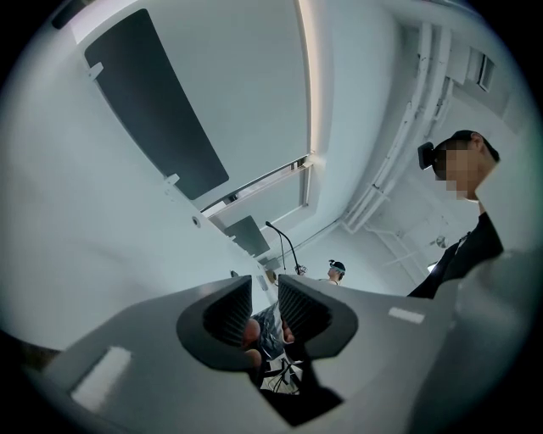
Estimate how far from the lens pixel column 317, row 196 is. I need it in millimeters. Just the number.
1427
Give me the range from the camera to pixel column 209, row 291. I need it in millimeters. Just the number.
74
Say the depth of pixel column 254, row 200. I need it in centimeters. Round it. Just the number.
121
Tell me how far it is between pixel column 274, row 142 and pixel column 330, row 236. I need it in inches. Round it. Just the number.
99
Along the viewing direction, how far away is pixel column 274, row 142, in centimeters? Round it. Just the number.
82
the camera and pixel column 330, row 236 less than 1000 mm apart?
no
